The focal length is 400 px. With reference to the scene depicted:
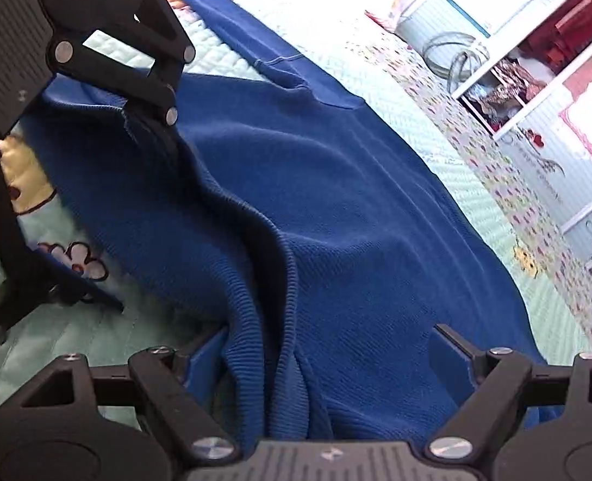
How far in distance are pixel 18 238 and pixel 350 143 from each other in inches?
14.21

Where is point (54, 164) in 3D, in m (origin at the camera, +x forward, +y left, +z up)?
(0.184, 0.129, 0.039)

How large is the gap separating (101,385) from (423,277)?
306 millimetres

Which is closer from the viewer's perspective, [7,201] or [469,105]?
[7,201]

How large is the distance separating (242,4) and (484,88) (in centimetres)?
215.0

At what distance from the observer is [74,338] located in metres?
0.152

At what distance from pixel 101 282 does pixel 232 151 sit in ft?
0.487

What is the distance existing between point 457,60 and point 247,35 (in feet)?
7.343

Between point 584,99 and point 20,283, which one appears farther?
point 584,99

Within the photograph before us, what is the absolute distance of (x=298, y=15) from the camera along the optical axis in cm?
72.6

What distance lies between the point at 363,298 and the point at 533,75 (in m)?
2.514

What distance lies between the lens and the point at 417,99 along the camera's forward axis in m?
0.970

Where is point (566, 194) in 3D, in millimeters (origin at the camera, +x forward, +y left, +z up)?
(1917, -1532, 260)

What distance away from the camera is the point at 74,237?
177mm

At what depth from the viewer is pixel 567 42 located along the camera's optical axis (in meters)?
1.802

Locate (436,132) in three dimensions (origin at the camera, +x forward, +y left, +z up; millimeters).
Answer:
(799, -294, 229)

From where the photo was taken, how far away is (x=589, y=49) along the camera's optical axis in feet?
5.485

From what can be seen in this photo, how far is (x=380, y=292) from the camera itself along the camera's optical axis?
296 millimetres

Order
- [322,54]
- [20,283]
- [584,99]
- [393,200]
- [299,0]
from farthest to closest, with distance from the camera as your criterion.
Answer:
1. [584,99]
2. [299,0]
3. [322,54]
4. [393,200]
5. [20,283]

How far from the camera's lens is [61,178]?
183mm

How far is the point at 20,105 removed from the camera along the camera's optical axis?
0.375ft

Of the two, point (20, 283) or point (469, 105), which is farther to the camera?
point (469, 105)

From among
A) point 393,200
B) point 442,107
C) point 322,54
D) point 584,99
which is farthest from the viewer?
point 584,99
